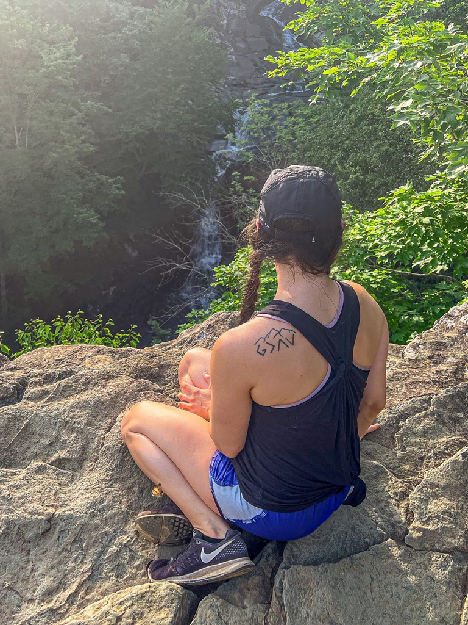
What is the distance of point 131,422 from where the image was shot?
221 centimetres

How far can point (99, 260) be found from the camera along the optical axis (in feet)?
56.2

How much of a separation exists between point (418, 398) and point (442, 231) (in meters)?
2.53

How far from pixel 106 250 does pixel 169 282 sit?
7.96ft

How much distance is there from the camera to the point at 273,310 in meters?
1.61

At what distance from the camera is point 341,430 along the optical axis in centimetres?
173

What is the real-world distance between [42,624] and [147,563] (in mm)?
412

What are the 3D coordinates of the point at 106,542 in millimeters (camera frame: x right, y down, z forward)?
(-516, 931, 2031)

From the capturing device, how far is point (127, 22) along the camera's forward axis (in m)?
17.4

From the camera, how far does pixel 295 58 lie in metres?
5.76

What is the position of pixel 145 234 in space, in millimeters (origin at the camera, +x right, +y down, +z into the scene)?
(-3124, -2756, 17750)

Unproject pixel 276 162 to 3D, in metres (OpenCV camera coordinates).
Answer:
(1.22, -4.23, 14.16)

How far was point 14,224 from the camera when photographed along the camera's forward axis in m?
14.5

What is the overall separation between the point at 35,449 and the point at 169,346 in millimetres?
1589

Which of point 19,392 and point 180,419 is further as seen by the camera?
point 19,392

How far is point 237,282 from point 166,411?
4.20 meters

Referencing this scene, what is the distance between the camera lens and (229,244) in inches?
650

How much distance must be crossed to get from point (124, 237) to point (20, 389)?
15.2 m

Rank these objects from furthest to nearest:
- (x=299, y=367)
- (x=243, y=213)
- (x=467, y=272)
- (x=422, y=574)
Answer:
(x=243, y=213) > (x=467, y=272) > (x=422, y=574) > (x=299, y=367)

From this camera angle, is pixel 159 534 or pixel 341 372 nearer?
pixel 341 372

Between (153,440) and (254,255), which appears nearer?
(254,255)

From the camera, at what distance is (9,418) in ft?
8.38

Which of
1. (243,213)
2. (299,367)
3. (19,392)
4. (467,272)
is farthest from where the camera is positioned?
(243,213)
